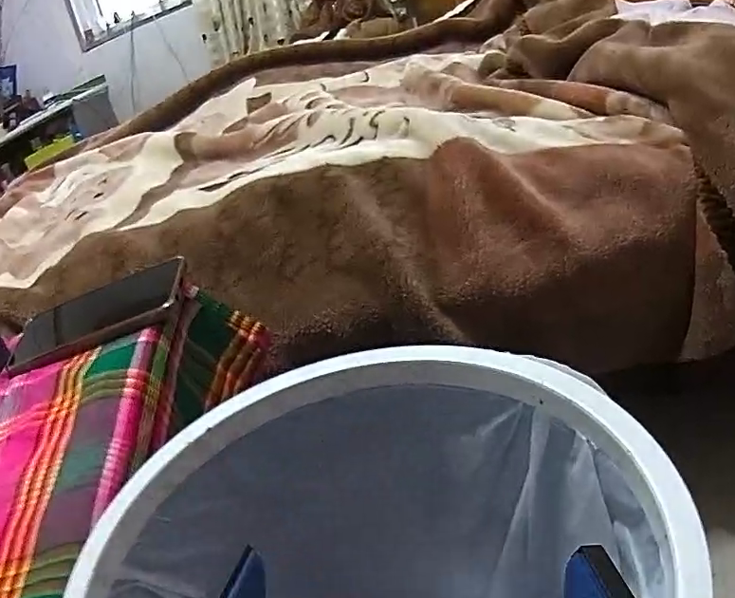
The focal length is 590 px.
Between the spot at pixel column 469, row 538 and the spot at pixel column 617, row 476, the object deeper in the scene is the spot at pixel column 469, row 538.
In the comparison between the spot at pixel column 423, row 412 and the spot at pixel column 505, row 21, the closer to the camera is the spot at pixel column 423, row 412.
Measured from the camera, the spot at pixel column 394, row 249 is 23in away.
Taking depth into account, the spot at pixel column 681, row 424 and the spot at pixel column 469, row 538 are 27in apart.
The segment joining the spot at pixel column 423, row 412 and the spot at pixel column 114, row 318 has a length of 10in.
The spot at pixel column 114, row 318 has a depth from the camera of 16in.
